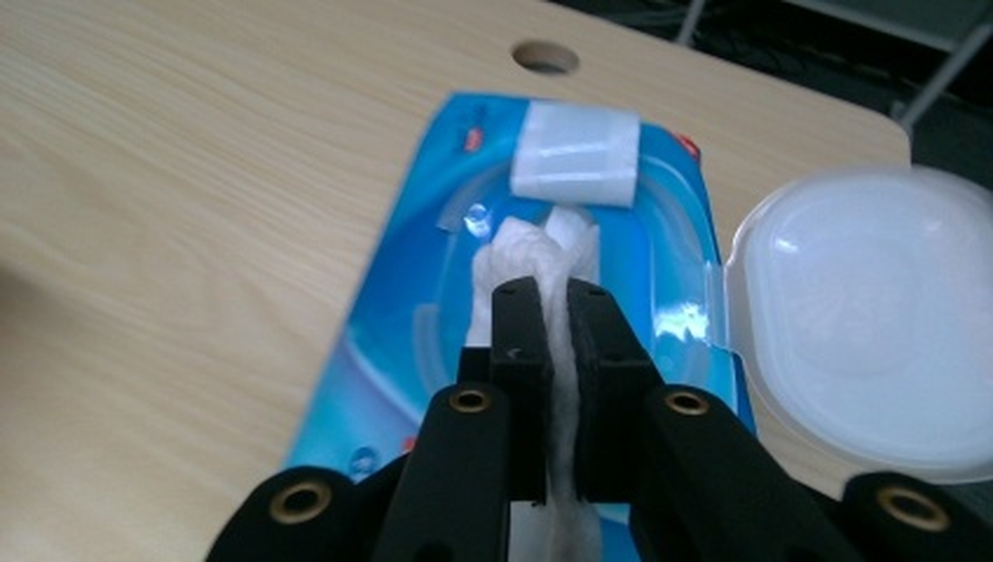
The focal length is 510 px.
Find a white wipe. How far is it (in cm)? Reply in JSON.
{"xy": [577, 141], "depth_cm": 16.8}
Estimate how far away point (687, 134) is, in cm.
32.2
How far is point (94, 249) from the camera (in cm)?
22.2
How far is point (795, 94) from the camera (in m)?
0.37
